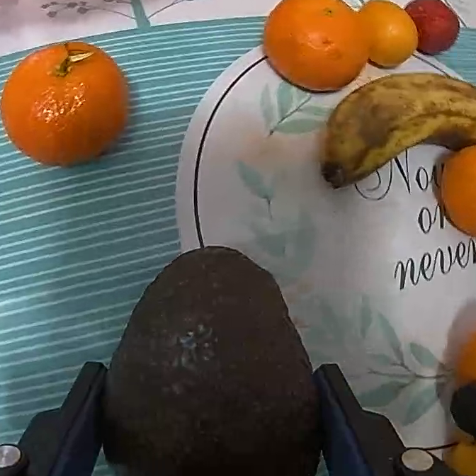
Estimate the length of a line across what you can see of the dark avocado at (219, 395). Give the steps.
True size ≈ 5.0 cm
Edges: (105, 398), (316, 394)
Size in the image = sqrt((316 - 105)^2 + (398 - 394)^2) = 211 px
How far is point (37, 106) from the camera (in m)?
0.123
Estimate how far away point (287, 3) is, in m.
0.155
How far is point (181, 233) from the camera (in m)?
0.152
